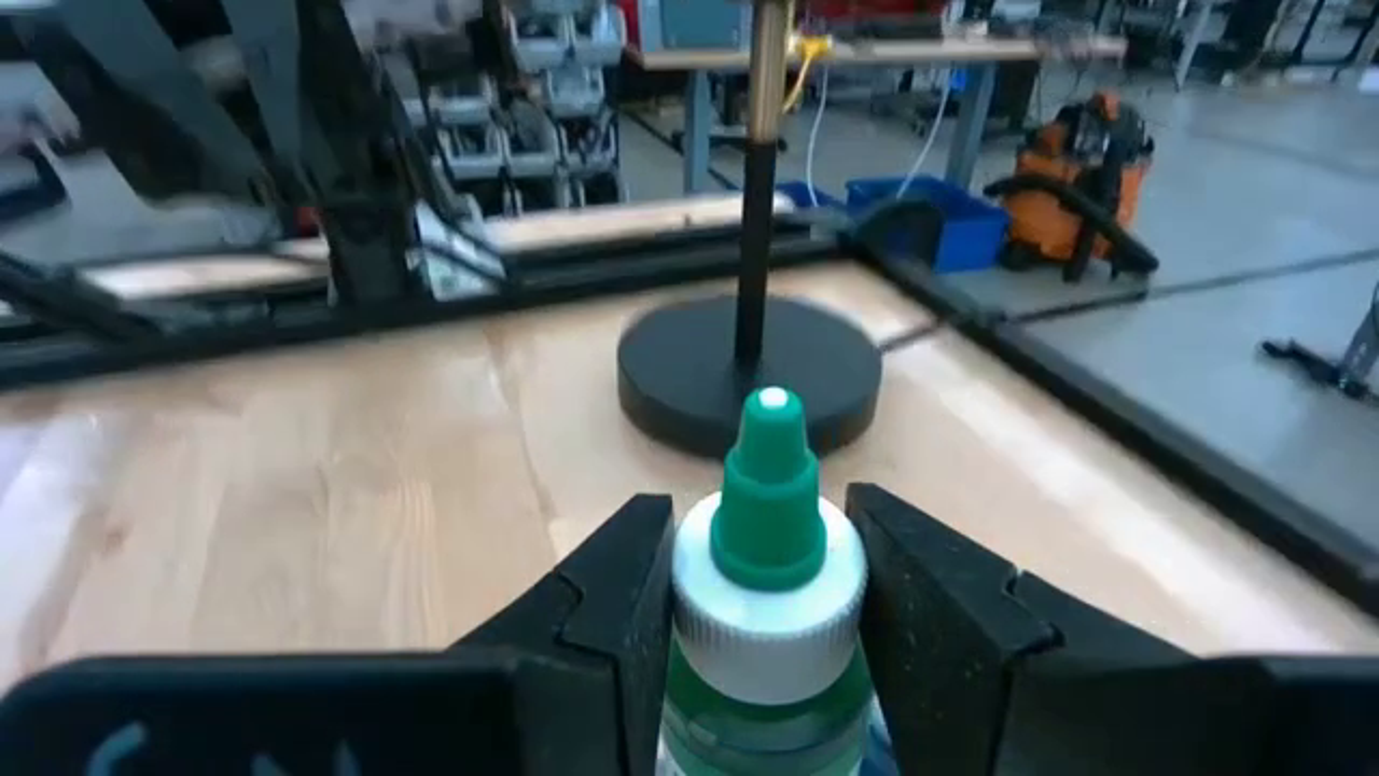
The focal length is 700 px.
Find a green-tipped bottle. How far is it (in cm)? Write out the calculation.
Position in the image: (768, 686)
Opposite edges: (673, 582), (865, 582)
Size in the image = 865 − 673 = 192 px
Actual size ≈ 2.4 cm
Distance = focal length × actual size / size in the image = 700 × 2.4 / 192 = 8.8 cm
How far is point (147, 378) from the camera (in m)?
0.410
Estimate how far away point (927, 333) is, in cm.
44.3
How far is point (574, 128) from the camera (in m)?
2.005
